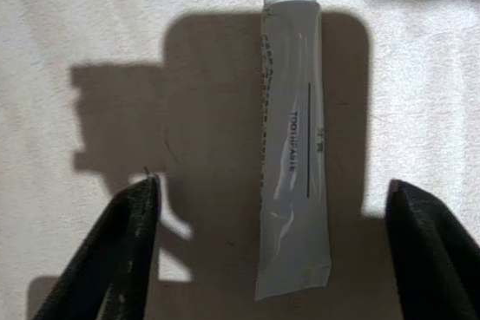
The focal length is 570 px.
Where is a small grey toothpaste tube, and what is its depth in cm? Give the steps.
Position in the image: (293, 136)
Endpoints: (263, 118), (324, 120)
Size in the image = √((324 - 263)² + (120 - 118)²) = 61 px
Physical size ≈ 1.3 cm
Distance from the camera = focal length × physical size / size in the image = 570 × 1.3 / 61 = 12.1 cm
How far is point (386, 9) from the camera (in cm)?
11.8
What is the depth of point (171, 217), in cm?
13.1
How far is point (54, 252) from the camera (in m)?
0.135
